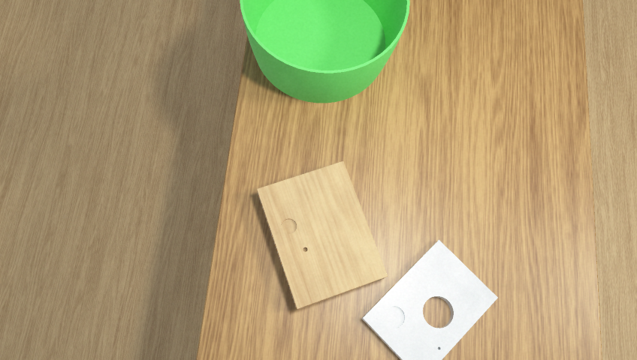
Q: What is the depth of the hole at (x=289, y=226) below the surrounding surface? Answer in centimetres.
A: Approximately 0.4 centimetres.
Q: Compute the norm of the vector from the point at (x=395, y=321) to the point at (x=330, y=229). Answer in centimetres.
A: Approximately 16.1 centimetres.
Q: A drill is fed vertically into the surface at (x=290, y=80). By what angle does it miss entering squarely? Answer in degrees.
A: Approximately 85 deg.
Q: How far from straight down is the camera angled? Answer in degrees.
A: Approximately 17 deg.
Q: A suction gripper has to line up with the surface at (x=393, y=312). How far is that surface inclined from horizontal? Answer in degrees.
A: Approximately 0 deg.
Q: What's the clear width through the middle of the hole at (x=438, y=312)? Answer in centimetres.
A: Approximately 4.5 centimetres.
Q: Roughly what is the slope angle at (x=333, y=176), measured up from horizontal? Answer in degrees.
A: Approximately 0 deg.
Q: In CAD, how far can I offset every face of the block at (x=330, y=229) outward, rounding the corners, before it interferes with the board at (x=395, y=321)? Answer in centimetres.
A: Approximately 1.7 centimetres.
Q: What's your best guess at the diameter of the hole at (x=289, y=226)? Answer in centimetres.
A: Approximately 2.3 centimetres.
